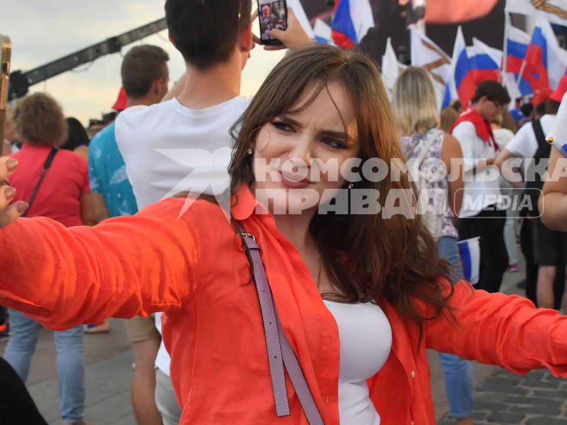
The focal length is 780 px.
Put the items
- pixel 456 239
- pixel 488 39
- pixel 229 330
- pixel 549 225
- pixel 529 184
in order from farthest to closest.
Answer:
pixel 488 39
pixel 529 184
pixel 456 239
pixel 549 225
pixel 229 330

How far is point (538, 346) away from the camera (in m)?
1.84

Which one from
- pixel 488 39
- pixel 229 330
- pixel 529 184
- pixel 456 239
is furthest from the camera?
pixel 488 39

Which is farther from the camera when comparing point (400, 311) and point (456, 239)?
point (456, 239)

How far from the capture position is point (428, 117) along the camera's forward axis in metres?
4.55

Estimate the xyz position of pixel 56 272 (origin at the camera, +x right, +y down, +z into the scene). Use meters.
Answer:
(-0.37, 0.10, 1.35)

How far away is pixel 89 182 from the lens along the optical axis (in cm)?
467

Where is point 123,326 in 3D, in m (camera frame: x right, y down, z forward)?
(-1.65, 1.19, 8.43)

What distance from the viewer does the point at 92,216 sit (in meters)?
4.95

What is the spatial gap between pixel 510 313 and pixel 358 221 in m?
0.46

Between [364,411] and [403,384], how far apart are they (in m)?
0.14

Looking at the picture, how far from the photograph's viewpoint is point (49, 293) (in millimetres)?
1340

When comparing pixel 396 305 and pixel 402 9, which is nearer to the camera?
pixel 396 305

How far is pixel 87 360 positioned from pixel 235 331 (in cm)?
568

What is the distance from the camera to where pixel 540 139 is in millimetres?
6301

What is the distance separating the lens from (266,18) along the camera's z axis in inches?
124

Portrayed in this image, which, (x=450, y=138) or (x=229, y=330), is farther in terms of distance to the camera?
(x=450, y=138)

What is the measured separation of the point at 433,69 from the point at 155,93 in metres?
6.60

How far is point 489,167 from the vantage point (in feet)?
20.5

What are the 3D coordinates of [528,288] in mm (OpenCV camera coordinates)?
(2447, 763, 7578)

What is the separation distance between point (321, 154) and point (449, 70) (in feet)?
27.6

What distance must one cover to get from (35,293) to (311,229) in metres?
0.90

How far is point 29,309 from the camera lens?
1.33 m
